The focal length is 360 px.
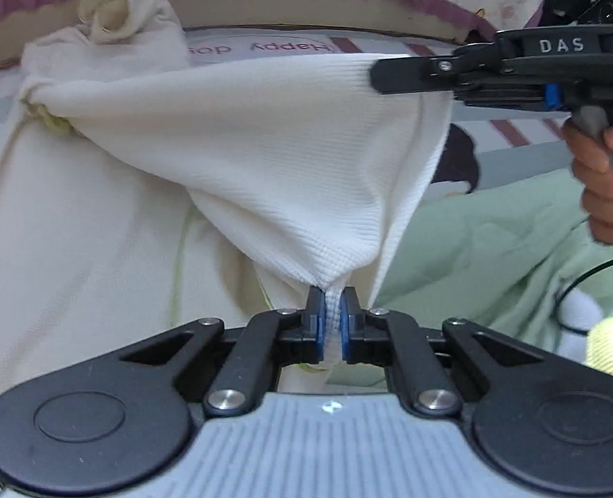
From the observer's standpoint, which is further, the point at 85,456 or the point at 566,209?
the point at 566,209

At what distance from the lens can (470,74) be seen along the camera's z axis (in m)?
0.15

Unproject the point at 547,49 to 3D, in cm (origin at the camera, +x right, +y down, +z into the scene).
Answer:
(10.7, -8.7, 11.4)

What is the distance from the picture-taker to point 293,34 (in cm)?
55.0

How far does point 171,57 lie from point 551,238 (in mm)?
532

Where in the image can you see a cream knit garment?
[249, 146]

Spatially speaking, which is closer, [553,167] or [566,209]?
[566,209]

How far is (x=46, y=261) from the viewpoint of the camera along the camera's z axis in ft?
0.78

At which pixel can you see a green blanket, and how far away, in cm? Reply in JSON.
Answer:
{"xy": [494, 251], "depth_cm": 33.6}

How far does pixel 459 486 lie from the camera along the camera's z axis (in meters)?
0.04

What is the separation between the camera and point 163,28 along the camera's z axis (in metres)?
0.40

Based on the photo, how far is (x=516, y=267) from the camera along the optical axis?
0.33m

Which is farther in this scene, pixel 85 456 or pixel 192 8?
pixel 192 8

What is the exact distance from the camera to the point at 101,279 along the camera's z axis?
24.2cm

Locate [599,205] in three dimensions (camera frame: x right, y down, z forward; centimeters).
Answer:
(17.5, -2.1, 15.9)

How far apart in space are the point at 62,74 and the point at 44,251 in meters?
0.26

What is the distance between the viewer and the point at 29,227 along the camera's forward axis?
246 millimetres

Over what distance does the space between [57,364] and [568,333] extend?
0.46 metres
